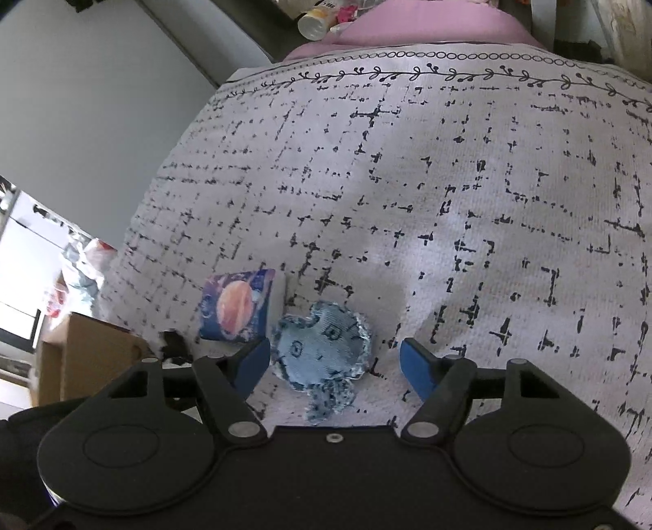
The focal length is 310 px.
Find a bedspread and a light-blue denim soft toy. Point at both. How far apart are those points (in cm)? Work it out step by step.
Bedspread: at (448, 184), depth ≈ 18.7 cm
Light-blue denim soft toy: at (322, 351), depth ≈ 16.5 cm
Offset in the image plane ≈ 13.1 cm
Depth offset = 18.7 − 16.5 = 2.2 cm
Distance = √(offset in the image plane² + depth offset²) = √(13.1² + 2.2²) = 13.3 cm
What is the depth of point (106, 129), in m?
0.898
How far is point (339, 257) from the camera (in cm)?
20.4
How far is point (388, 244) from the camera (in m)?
0.190
